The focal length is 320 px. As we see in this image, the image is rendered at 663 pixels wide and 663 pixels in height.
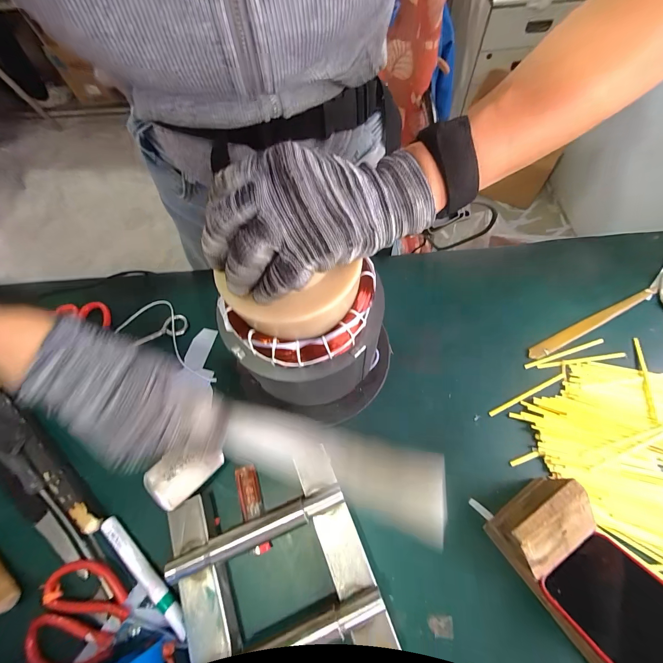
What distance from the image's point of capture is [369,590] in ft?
0.927

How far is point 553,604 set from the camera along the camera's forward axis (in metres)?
0.273

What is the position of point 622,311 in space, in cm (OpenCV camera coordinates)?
(38.2, -2.7, 41.3)

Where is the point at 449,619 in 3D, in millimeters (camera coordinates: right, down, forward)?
(111, 271, 297)

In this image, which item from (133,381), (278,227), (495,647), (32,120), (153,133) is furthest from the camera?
(32,120)

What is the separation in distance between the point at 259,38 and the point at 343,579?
41.3 centimetres

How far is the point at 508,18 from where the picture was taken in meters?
1.151

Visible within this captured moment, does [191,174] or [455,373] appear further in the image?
[455,373]

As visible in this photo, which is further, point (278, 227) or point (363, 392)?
point (363, 392)

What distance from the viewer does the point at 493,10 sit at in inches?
45.73

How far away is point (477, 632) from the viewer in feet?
0.957

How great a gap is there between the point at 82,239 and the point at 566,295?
198.6 centimetres

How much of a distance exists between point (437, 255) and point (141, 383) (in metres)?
0.425

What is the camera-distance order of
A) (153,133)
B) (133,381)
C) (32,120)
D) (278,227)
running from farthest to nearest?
(32,120) > (153,133) > (133,381) > (278,227)

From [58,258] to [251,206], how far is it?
178.6 centimetres

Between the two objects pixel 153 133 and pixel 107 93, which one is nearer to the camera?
pixel 153 133

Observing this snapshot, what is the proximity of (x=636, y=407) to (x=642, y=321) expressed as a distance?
11.9 centimetres

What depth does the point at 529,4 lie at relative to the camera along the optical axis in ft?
3.634

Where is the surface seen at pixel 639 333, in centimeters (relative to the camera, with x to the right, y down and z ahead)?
(39.3, 0.3, 40.2)

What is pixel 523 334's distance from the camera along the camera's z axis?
420 mm

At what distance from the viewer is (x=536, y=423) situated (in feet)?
1.191

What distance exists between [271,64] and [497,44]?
59.97 inches

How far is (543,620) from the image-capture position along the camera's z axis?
0.294m
